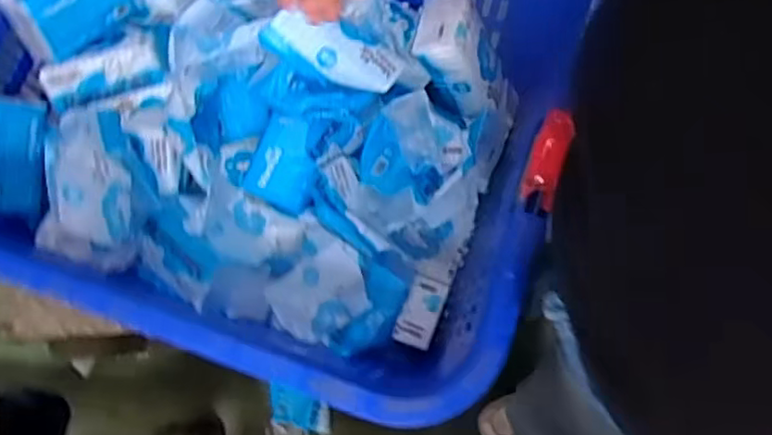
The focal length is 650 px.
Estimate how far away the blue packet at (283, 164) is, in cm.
77.0
